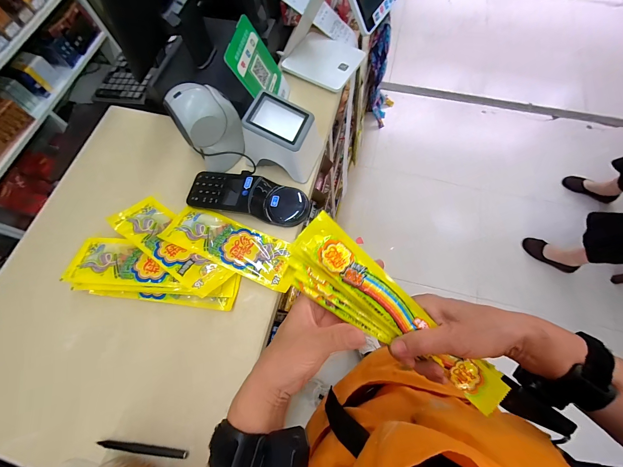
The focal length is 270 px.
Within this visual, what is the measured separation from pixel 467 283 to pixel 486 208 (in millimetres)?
412

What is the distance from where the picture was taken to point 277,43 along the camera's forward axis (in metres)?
0.612

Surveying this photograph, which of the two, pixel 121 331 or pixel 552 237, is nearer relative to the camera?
pixel 121 331

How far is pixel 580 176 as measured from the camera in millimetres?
1377

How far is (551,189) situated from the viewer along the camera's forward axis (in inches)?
59.03

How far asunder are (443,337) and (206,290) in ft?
1.070

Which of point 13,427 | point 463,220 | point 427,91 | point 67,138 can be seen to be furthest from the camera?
point 427,91

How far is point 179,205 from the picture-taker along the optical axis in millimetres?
495

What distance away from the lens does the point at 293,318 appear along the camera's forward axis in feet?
0.859

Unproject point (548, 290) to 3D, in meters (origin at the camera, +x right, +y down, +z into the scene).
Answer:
(1.161, 0.281, 1.300)

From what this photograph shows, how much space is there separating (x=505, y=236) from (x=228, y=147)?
1.445 m

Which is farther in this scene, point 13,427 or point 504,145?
point 504,145

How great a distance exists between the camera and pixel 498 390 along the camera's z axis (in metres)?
0.243

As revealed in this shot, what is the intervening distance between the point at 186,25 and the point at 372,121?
50.51 inches

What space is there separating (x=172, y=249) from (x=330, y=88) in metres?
0.453

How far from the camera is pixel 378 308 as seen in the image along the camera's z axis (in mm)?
255

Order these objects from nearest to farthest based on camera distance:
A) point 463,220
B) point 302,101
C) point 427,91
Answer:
point 302,101
point 463,220
point 427,91

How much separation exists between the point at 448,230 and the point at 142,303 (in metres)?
1.496

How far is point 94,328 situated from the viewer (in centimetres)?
42.9

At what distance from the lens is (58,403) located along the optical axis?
1.298 feet

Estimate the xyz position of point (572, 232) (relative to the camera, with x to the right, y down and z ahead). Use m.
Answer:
(1.457, -0.008, 1.484)

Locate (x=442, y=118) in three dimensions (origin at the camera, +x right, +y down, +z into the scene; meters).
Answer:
(0.854, -0.748, 1.726)
